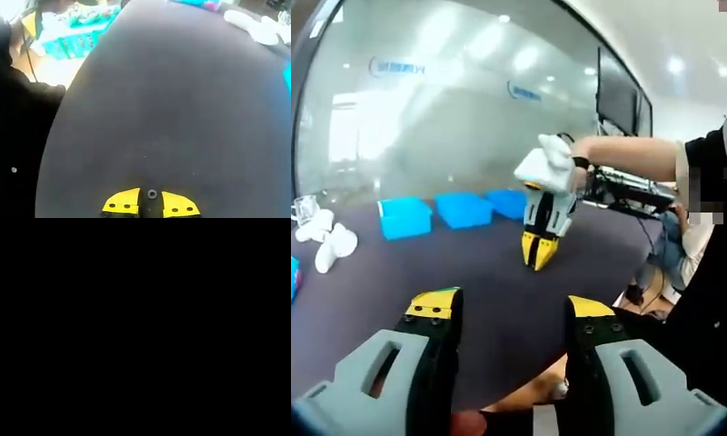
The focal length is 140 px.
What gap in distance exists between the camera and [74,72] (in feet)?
4.08

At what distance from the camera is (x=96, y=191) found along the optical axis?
0.12 meters

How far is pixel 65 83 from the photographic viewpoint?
1189 mm

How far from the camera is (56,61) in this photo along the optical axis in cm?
136.2

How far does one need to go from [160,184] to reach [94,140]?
8.0cm

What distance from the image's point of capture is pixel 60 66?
1315mm

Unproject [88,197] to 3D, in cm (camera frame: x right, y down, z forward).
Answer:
(-5.8, 8.5, 11.4)

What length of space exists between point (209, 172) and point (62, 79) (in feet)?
4.76

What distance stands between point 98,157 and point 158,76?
116 millimetres

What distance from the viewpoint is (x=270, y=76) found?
0.566 ft

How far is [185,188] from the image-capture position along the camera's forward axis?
0.372ft

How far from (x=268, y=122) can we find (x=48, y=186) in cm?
28.2

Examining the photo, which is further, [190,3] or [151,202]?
[190,3]

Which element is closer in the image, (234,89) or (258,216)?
(258,216)

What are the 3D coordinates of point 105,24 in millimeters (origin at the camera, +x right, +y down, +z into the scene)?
(-340, -713, 1031)

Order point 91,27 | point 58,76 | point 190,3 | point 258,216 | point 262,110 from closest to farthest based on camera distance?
point 258,216 → point 262,110 → point 190,3 → point 91,27 → point 58,76

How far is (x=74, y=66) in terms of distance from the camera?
4.205ft

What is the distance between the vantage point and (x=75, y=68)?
1264mm

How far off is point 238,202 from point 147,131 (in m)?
0.12

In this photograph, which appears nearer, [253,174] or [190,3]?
[253,174]

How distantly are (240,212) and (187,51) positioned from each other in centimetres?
21.7

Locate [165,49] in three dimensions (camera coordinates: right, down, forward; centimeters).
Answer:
(2.8, -8.8, 19.8)

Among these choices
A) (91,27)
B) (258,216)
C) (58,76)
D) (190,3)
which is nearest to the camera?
(258,216)
